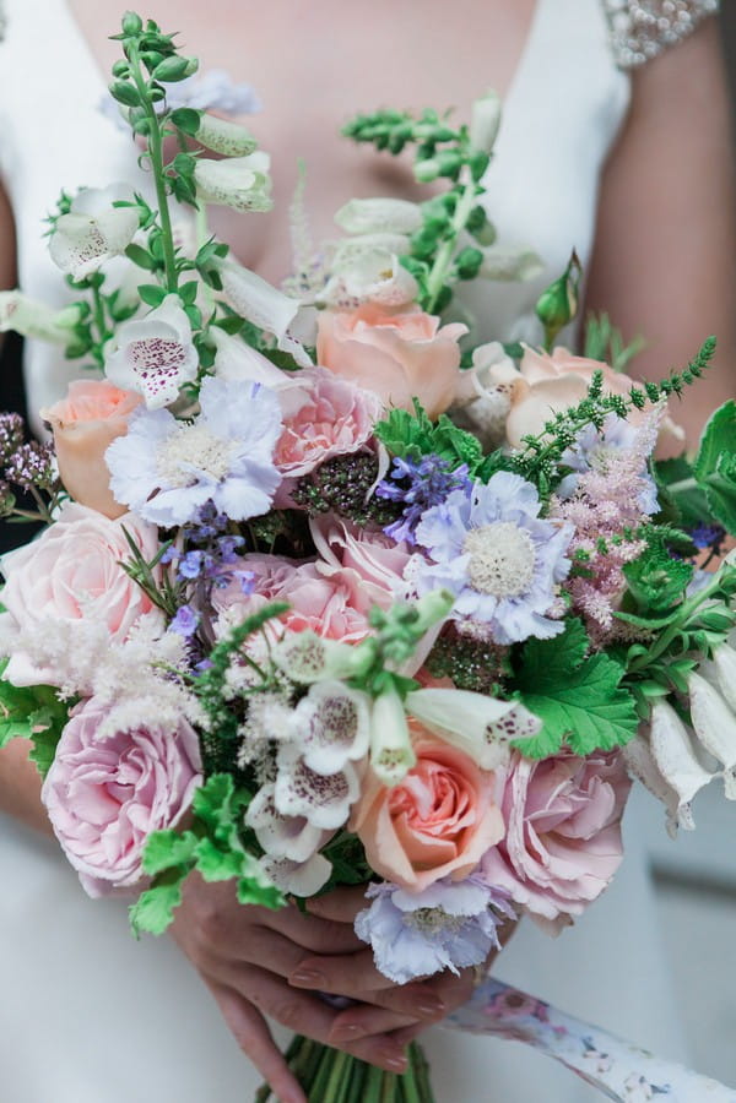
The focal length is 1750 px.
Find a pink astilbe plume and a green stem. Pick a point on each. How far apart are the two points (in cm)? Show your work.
Pink astilbe plume: at (609, 528), depth ≈ 77.3 cm
Green stem: at (156, 174), depth ≈ 77.0 cm
Difference in the image plane ≈ 25.4 cm
Depth difference = 77.3 - 77.0 = 0.3 cm
Total distance = √(difference in the image plane² + depth difference²) = √(25.4² + 0.3²) = 25.4 cm
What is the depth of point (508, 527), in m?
0.741
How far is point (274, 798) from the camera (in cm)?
71.1
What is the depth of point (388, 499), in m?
0.775
